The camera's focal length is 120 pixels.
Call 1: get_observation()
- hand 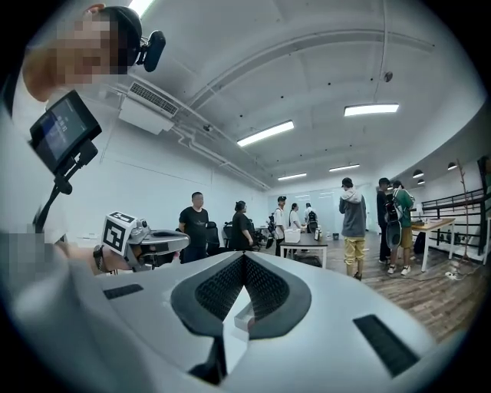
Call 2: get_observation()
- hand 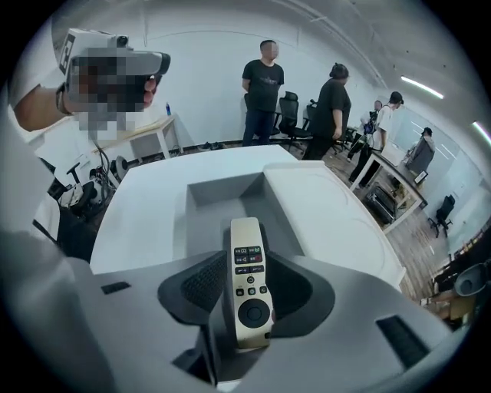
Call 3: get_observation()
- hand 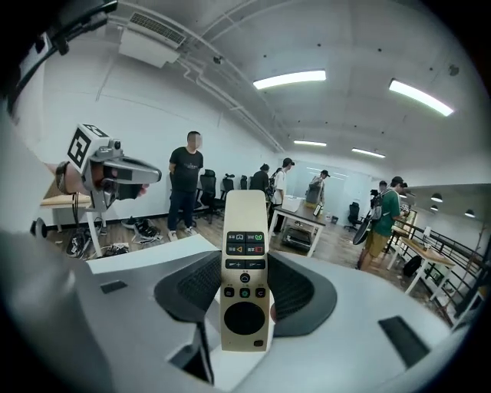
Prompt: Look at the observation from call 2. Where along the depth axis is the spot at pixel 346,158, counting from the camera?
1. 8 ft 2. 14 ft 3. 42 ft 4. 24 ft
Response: 1

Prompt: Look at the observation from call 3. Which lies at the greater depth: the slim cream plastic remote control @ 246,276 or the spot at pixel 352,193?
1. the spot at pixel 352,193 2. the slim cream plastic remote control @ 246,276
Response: 1

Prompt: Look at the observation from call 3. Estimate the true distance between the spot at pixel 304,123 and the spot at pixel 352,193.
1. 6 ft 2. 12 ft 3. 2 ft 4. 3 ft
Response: 2

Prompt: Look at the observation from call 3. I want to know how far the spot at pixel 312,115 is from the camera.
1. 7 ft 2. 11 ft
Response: 2

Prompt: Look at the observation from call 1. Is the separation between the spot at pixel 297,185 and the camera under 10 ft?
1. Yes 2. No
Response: 2

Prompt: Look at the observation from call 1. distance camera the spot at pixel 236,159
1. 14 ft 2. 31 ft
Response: 1

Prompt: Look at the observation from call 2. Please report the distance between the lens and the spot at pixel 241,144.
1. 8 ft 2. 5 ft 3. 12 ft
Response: 1

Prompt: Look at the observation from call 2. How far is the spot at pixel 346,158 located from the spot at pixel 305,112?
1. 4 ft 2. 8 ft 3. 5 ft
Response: 3

